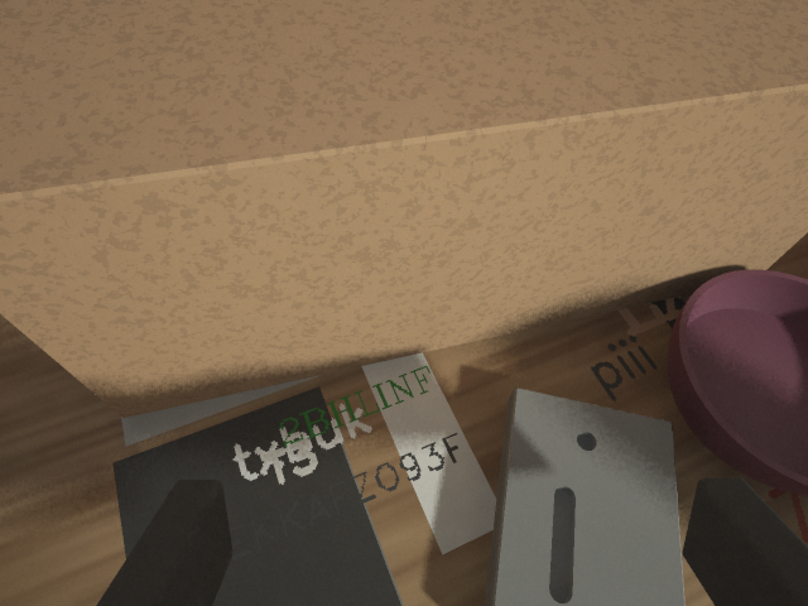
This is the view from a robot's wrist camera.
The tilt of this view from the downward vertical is 33 degrees.
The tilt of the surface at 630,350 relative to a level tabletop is 0 degrees.
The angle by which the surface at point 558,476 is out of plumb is 90 degrees.
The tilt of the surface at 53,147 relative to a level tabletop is 0 degrees.
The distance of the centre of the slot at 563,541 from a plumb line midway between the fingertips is 1.2 inches.
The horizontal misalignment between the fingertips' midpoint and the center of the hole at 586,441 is 1.9 inches.
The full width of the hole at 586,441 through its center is 0.2 inches.
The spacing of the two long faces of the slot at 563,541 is 0.2 inches.
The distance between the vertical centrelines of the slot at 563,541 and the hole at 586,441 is 1.1 inches.
